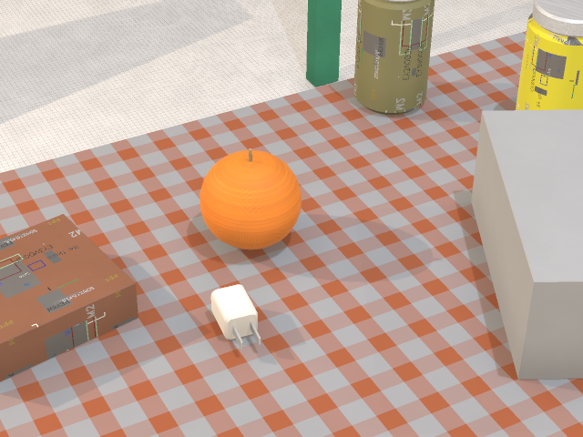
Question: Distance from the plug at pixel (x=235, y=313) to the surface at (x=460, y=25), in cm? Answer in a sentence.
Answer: From the surface at (x=460, y=25) to the plug at pixel (x=235, y=313) it is 193 cm.

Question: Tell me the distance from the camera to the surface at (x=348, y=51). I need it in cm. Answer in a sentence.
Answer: In camera coordinates, the surface at (x=348, y=51) has a depth of 261 cm.

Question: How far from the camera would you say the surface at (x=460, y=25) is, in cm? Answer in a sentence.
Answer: In camera coordinates, the surface at (x=460, y=25) has a depth of 271 cm.

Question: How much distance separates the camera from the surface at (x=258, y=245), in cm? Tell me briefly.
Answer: The surface at (x=258, y=245) is at a depth of 96 cm.

